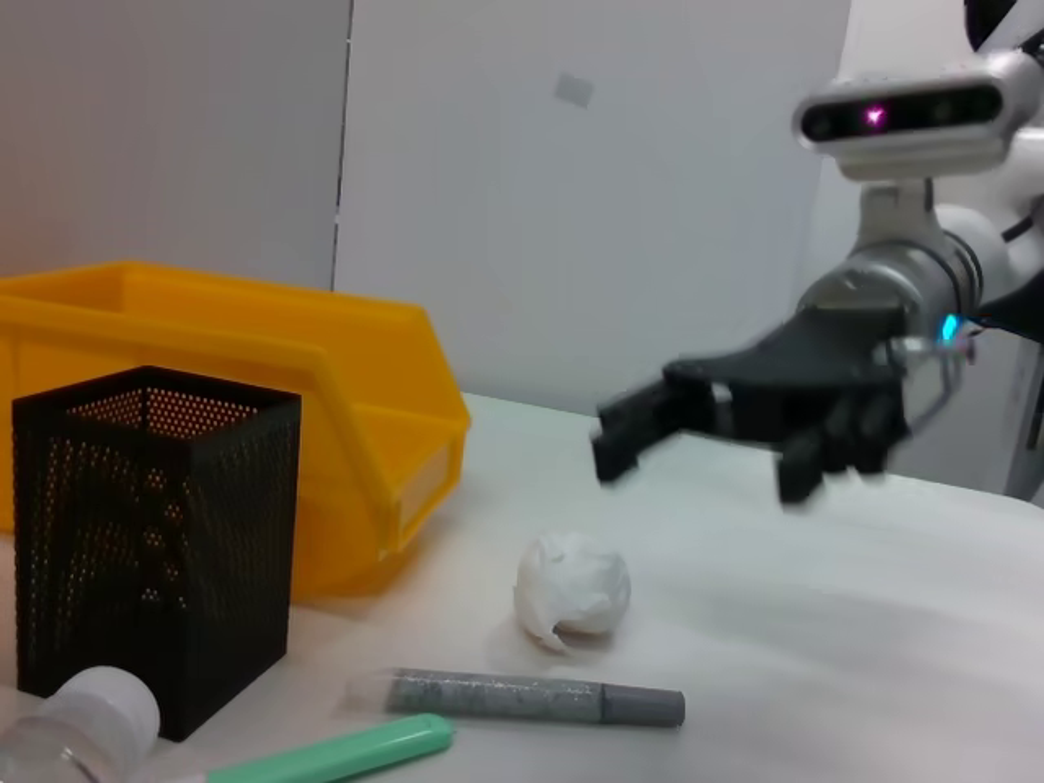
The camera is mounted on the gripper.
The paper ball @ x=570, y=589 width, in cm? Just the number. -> 5.1
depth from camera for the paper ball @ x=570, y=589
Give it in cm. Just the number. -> 42.6
